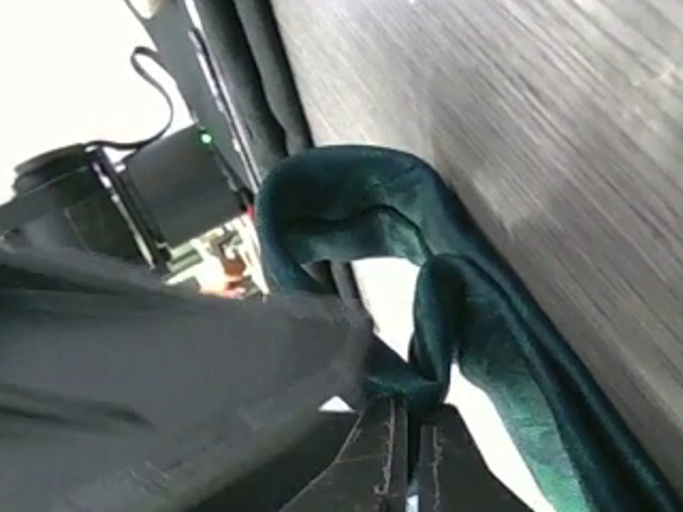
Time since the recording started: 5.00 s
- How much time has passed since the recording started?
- 5.00 s
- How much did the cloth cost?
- The photo doesn't show what the cloth cost, so I can't tell.
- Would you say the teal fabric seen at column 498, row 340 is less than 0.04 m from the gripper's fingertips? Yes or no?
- yes
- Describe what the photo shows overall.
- A dark gripper at the bottom holds a folded, shiny dark green cloth next to a grey surface with a streaked grain. Black equipment with a cable and a small green light is on the left, and the background behind it is very bright.
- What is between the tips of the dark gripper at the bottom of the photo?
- Part of the green cloth
